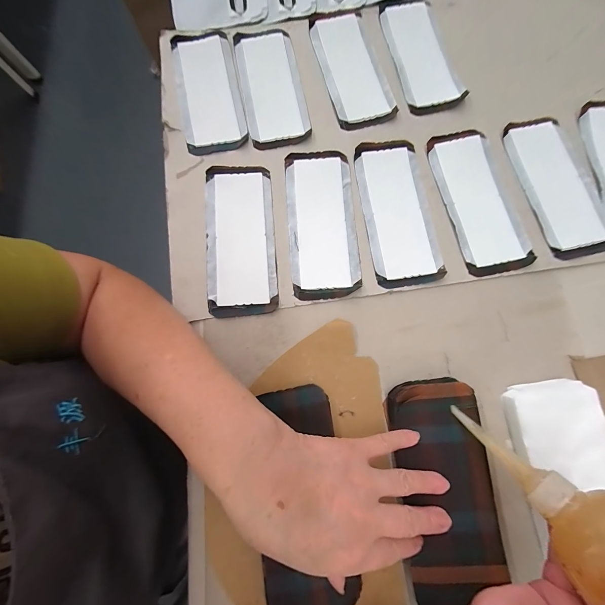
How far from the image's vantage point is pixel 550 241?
0.979ft

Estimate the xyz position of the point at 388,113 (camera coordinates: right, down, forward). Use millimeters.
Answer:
(102, -223, 338)

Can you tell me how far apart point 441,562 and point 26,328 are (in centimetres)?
35.2

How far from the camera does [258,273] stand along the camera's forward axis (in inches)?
11.49

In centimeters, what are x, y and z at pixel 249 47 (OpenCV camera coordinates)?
(-6.8, -32.9, 37.0)

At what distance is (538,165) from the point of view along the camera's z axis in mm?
321

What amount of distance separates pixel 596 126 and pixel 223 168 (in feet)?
1.411

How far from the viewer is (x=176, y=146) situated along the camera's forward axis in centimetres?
32.7

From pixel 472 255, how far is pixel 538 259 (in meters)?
0.067

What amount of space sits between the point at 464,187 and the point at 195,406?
0.344 meters

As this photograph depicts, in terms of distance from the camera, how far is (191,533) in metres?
0.249

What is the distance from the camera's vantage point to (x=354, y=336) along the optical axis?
283 mm

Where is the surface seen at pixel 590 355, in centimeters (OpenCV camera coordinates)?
(28.1, 5.2, 27.9)

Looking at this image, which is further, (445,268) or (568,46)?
(568,46)

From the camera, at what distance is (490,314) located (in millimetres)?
288

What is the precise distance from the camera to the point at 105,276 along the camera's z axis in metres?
0.255

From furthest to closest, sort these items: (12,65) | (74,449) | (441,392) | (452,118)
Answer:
(12,65)
(452,118)
(441,392)
(74,449)

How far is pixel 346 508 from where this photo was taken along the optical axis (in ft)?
0.593

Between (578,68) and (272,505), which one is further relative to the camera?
(578,68)

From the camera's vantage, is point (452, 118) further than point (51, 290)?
Yes

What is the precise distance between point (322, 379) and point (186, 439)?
0.433 feet

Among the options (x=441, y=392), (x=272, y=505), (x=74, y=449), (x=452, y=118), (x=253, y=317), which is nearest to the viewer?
(x=272, y=505)

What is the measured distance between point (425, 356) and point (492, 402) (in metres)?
0.072
